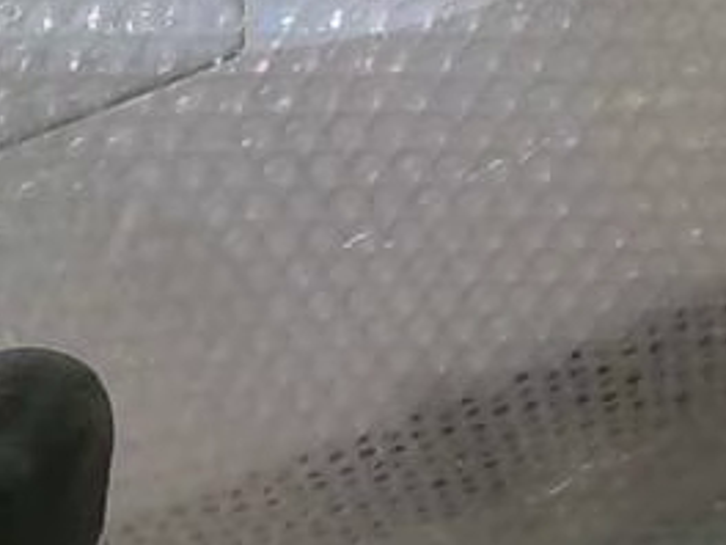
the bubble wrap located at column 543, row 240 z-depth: 24.9 centimetres
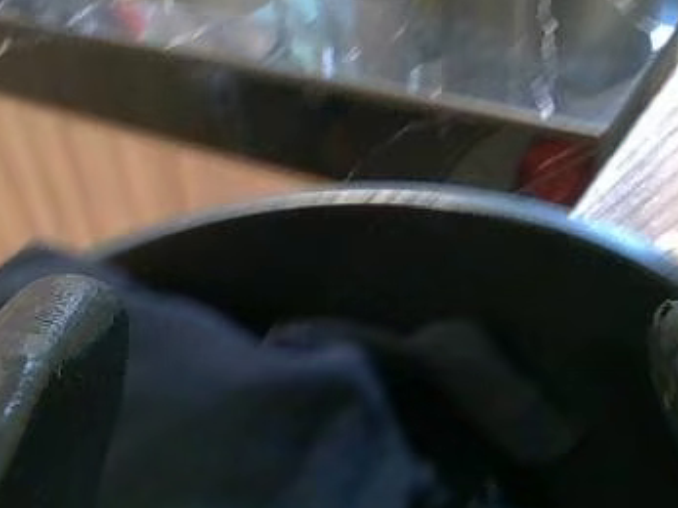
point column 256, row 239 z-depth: 29.1 centimetres
